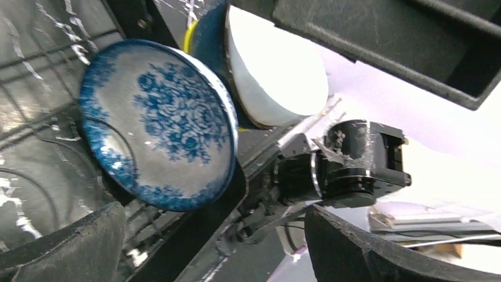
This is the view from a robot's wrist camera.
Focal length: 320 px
The blue-white patterned bowl near (152, 92) is roughly 12 cm across.
The camera is separated from the white bowl near (276, 62) by 25 cm.
The straight-line distance between the blue-white patterned bowl near (152, 92) and the white bowl near (276, 62) is 10 cm.
The blue-white patterned bowl near (152, 92) appears at a camera distance of 22 cm.
